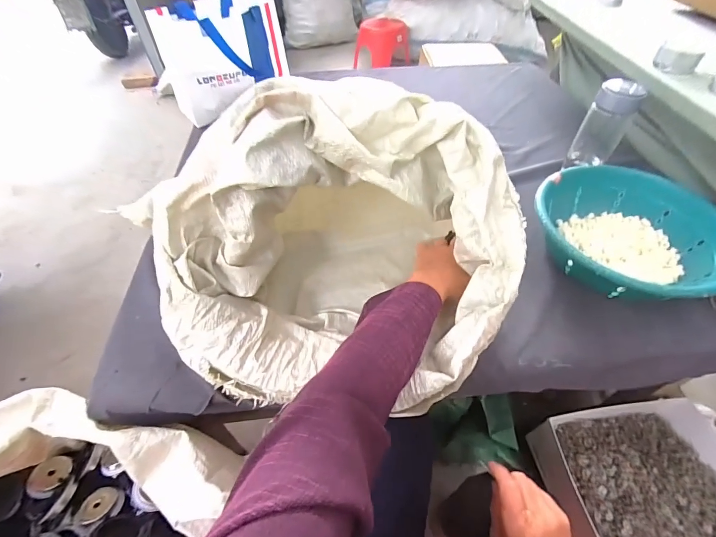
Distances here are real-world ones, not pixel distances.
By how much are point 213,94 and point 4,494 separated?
0.81 metres

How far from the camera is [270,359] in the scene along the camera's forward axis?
15.76 inches

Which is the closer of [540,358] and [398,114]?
[398,114]

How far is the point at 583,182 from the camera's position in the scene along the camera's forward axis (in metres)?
0.60

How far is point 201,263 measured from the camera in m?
0.41

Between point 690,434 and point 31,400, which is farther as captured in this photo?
point 690,434

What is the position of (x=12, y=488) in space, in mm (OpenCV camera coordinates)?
(-479, 305, 484)

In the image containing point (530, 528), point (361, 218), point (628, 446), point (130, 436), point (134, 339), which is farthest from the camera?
point (628, 446)

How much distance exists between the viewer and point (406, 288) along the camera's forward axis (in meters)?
0.41

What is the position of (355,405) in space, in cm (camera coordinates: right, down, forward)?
(-0.2, 10.5, 26.8)

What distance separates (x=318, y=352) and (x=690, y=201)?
62.2 cm

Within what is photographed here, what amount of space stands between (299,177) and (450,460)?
2.158 feet

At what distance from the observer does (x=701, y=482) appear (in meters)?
0.67

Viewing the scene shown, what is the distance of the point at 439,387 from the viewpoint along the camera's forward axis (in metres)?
0.35

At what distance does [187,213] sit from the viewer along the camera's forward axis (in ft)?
1.30

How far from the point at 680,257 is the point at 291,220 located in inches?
24.16

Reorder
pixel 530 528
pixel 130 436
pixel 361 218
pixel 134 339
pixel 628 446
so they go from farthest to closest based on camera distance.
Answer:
pixel 628 446 > pixel 361 218 > pixel 134 339 > pixel 130 436 > pixel 530 528

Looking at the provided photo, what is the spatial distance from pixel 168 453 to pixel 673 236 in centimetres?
80.8

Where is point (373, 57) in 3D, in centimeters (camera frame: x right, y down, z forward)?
(10.5, -145.7, 241.3)

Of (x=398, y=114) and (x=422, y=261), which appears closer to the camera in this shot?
(x=398, y=114)

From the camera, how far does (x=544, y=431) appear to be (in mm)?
678

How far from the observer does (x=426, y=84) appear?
1.01 meters

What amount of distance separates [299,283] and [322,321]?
82 millimetres
